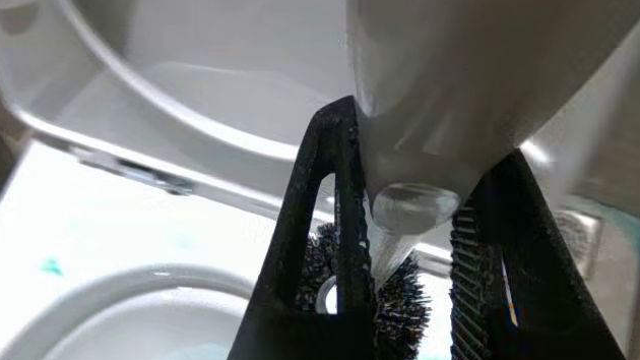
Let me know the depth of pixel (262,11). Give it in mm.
365 millimeters
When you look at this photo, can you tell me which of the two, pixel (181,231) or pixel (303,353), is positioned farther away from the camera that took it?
Pixel (181,231)
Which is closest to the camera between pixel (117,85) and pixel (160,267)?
Pixel (117,85)
